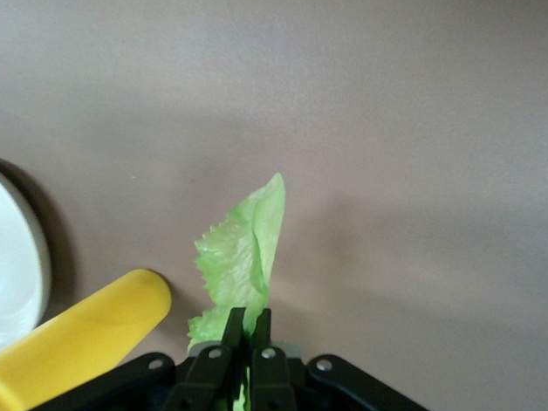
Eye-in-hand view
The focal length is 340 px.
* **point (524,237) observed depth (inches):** 8.1
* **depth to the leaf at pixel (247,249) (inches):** 6.7
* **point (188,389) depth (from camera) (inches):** 3.7
